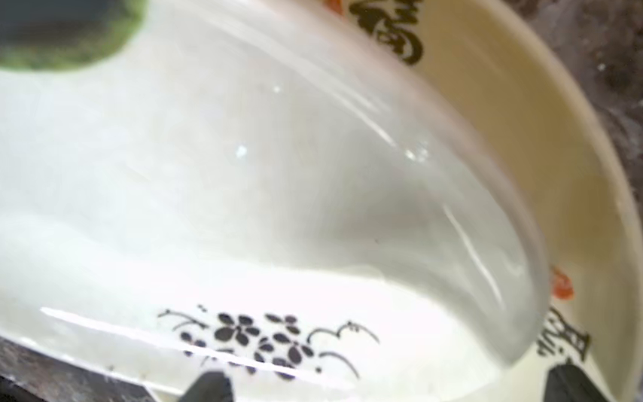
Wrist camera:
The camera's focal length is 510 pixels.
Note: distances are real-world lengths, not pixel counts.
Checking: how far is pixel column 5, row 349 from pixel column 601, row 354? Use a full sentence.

The real-world distance between pixel column 5, row 349 and pixel column 601, row 354 is approximately 240 mm.

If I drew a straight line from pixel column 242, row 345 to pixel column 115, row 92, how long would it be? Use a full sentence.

The 3D distance between pixel column 242, row 345 and pixel column 115, row 92 comes to 80 mm.

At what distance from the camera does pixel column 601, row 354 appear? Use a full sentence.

Relative to the camera, pixel column 601, row 354 sits at a depth of 103 mm.

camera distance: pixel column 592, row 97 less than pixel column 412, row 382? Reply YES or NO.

YES

